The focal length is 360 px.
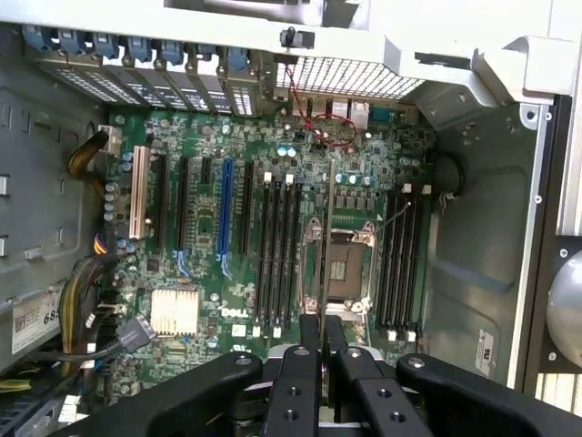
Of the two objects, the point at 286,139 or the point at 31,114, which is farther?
the point at 286,139

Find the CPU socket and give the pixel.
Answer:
(347, 264)

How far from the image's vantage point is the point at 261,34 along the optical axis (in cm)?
19.8

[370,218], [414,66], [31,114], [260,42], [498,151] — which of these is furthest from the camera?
[370,218]

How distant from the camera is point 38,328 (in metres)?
0.272

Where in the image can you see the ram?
[325, 259]

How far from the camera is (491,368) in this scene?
0.847 feet

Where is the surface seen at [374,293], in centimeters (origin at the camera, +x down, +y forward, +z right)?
(7.3, 37.0, 8.7)

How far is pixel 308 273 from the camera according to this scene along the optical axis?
1.186ft

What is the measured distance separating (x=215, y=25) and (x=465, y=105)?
0.172m

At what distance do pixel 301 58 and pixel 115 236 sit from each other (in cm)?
24.1

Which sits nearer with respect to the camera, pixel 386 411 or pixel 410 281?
pixel 386 411

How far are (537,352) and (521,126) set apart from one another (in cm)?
14.8

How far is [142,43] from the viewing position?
8.45 inches

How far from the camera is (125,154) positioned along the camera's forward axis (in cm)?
33.8

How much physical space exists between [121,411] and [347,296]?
1.004 ft

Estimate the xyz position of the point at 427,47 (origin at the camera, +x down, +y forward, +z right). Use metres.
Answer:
(-0.109, 0.220, 0.085)

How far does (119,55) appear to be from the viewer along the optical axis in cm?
23.3

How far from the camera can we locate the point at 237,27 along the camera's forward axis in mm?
196
